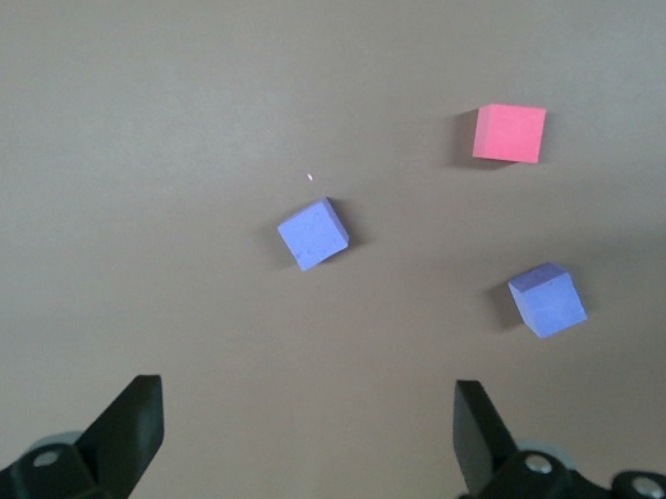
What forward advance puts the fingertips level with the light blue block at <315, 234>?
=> Close to 41.0 centimeters.
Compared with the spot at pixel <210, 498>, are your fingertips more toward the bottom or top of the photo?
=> The fingertips are nearer the top of the photo than the spot at pixel <210, 498>.
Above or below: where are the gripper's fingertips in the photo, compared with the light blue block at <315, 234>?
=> In the photo, the gripper's fingertips are below the light blue block at <315, 234>.
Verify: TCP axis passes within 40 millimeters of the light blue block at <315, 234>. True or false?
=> true
